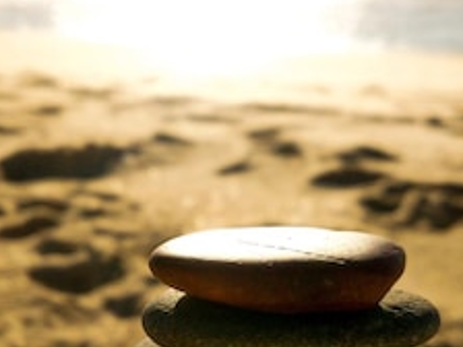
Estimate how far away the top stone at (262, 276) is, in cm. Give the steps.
Edge pixels: (150, 270), (404, 270)
Actual span ≈ 5.4 cm
Apparent span = 404 − 150 = 254 px
Focal length ≈ 940 px
Distance = focal length × actual span ÷ apparent span = 940 × 5.4 ÷ 254 = 20.0 cm
